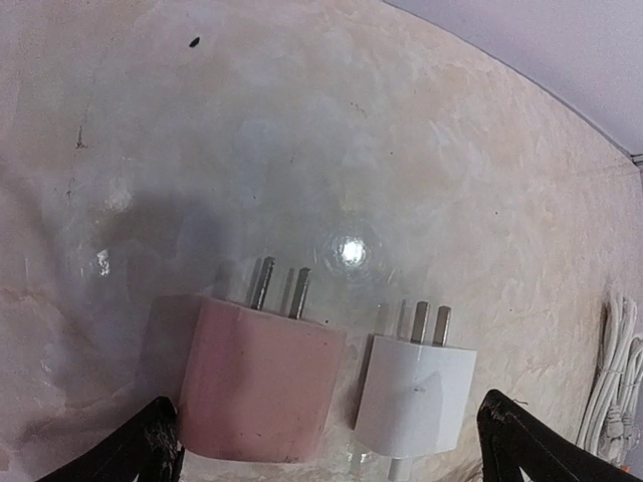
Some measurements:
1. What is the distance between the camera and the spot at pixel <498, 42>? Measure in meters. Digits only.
0.214
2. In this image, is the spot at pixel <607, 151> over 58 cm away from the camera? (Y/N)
N
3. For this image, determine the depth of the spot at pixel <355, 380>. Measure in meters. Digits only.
0.130
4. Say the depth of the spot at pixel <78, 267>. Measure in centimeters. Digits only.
8.8
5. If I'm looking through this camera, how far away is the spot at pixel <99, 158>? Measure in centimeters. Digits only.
9.3
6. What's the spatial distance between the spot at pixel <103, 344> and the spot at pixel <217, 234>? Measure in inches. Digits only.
2.0
